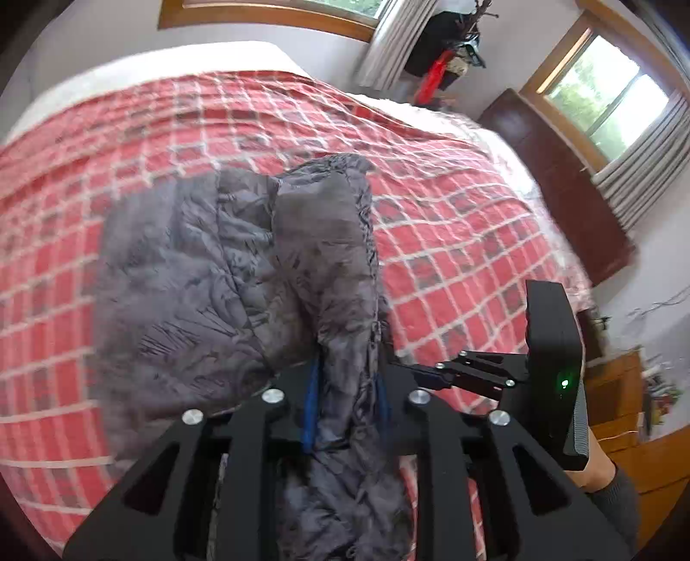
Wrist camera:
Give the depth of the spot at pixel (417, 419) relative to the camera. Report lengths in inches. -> Around 2.9in.
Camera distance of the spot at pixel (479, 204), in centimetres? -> 44.5cm or so.
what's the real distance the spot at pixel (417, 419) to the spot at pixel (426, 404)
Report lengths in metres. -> ~0.006m
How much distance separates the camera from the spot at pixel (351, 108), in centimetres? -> 52.4cm, roughly.
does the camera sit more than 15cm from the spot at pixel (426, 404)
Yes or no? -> no
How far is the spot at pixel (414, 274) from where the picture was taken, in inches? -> 12.5in from the camera.
